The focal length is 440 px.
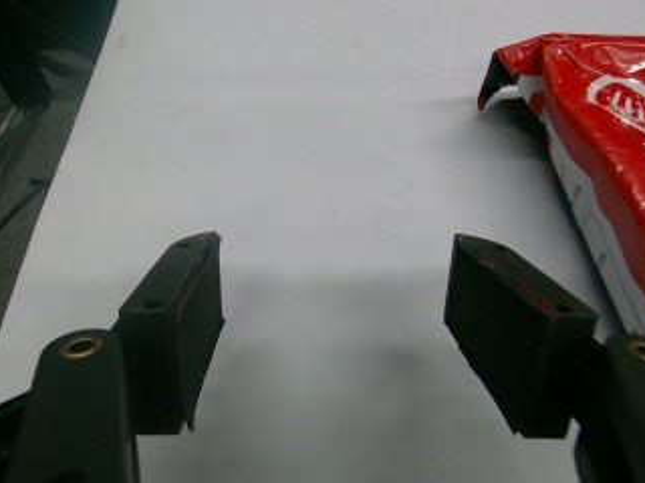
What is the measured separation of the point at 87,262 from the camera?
133 mm

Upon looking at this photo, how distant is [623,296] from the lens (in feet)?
0.388

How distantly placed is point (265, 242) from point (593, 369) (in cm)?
9.6

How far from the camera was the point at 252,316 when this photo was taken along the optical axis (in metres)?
0.125

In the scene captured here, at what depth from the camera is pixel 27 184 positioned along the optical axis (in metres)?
0.991

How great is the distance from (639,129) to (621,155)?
0.061 ft

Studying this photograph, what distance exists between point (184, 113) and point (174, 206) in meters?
0.050

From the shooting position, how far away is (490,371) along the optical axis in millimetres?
80

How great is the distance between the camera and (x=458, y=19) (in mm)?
221

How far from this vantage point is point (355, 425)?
0.356 feet

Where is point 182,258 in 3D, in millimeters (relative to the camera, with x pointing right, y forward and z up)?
(-28, 84, -3)

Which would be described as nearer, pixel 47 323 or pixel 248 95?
pixel 47 323

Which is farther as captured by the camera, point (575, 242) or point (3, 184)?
point (3, 184)

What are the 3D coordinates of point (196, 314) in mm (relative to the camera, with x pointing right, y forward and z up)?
(-23, 79, -14)

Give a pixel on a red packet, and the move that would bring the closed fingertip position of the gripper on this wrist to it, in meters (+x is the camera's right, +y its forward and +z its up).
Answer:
[641, 170], offset (0.080, 0.003, 0.026)

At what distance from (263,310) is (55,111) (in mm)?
1280

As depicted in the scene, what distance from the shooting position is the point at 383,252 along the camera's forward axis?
0.456ft

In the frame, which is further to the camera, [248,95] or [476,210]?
[248,95]
